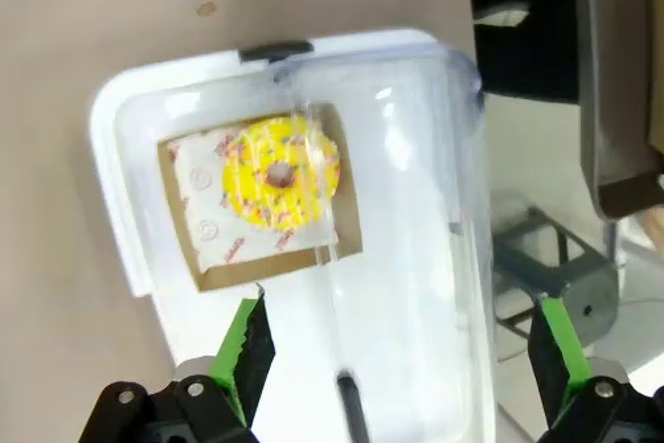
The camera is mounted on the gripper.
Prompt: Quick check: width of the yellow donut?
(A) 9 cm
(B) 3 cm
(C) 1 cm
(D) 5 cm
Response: (A) 9 cm

